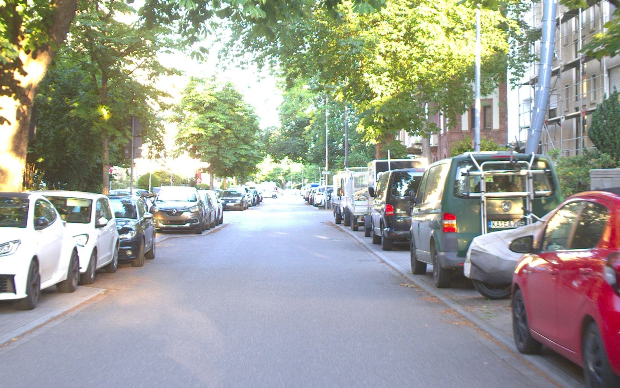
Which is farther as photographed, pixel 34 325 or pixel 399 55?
pixel 399 55

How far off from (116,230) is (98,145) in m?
17.0

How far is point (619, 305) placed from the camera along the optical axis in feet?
23.9

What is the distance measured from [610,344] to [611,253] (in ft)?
2.07

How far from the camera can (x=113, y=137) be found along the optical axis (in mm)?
35177

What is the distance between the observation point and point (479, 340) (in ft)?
36.5

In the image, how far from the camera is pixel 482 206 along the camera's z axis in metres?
16.0

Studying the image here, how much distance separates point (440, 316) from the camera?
43.6 feet

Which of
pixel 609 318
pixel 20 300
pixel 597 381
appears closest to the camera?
pixel 609 318

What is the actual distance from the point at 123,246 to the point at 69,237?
4809 millimetres

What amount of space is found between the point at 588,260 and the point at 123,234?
44.5ft

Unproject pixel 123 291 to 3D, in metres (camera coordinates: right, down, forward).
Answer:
(-2.80, 1.45, 17.02)

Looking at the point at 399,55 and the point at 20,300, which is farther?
the point at 399,55

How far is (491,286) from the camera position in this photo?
48.3 feet

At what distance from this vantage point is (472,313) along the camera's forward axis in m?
13.4

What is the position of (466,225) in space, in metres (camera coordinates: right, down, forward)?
(2.21, 0.44, 15.97)

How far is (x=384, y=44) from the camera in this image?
123 ft

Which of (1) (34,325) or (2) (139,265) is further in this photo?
(2) (139,265)

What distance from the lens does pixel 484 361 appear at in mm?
9797

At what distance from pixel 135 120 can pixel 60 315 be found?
2243 cm

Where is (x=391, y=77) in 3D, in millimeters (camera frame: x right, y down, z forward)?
(3009, -4251, 41686)

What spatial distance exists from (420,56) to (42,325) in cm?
2807

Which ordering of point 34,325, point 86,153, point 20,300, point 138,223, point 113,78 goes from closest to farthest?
point 34,325 < point 20,300 < point 138,223 < point 113,78 < point 86,153
